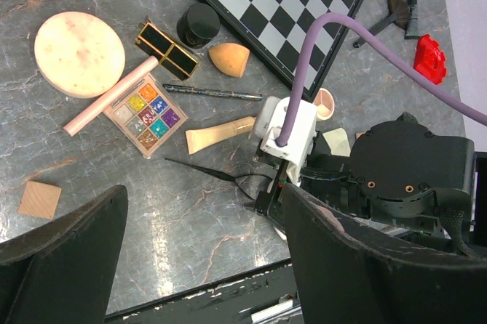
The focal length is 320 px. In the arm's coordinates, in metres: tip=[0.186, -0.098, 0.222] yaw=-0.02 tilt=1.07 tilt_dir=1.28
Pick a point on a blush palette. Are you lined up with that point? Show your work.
Blush palette: at (145, 113)
Spot straight below the gripper: (117, 189)
Error right in the picture: about 0.027 m
Error up in the picture: about 0.086 m
Picture right, in the arm's axes = (cos(yaw), sin(yaw)) = (cos(-0.02), sin(-0.02)) = (1.000, -0.020)
Picture up, in the arm's axes = (-sin(yaw), cos(yaw)) = (0.020, 1.000)
Move = error right * picture right + error up * picture up = 0.027 * (1.000, -0.020) + 0.086 * (0.020, 1.000) = (0.029, 0.085) m
New position = tip + move = (0.186, -0.098) + (0.029, 0.085) = (0.215, -0.013) m
Length of the move = sqrt(0.029^2 + 0.085^2) = 0.090 m
Lined up (within 0.02 m)? 0.090 >= 0.02, so no
